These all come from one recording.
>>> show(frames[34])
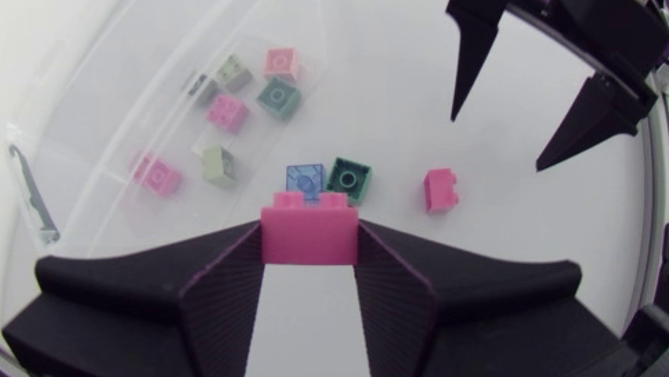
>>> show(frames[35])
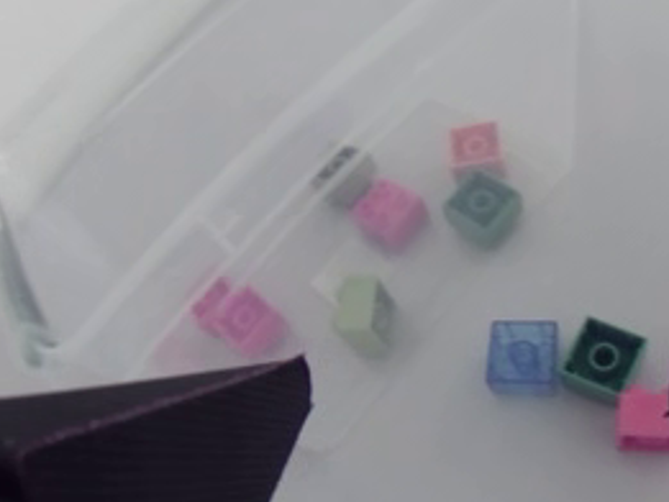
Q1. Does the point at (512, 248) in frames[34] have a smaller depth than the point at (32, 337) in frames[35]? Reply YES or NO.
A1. NO

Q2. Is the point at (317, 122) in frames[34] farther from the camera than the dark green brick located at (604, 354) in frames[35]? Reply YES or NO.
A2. YES

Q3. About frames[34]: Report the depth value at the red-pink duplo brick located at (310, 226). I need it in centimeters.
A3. 10.2 cm

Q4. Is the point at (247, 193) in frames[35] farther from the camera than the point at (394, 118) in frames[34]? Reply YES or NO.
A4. NO

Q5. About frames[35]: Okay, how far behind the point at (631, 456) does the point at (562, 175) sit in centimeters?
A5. 9.6 cm

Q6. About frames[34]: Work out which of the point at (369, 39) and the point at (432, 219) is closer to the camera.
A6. The point at (432, 219)

